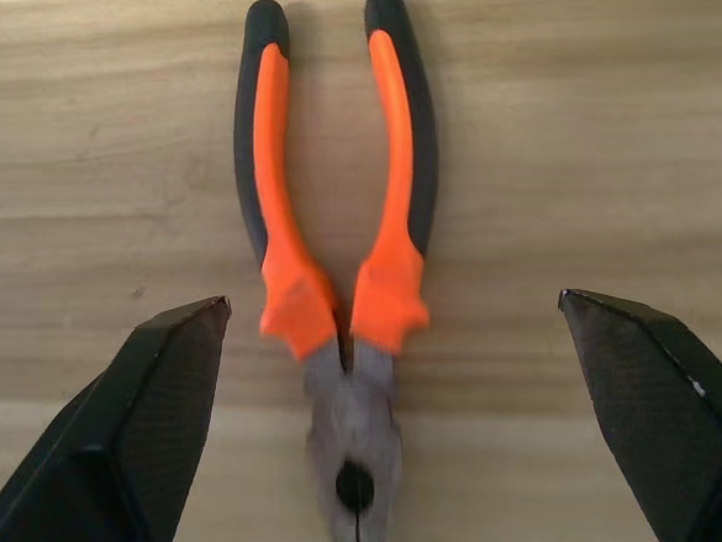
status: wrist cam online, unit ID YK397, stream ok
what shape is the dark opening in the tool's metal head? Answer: It's roughly oval.
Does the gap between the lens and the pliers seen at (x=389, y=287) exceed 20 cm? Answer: no
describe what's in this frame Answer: A pair of pliers with orange and black handles lies on a wood-grain surface between two dark gripper fingers.
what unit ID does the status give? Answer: YK397
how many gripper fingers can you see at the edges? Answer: Two fingers
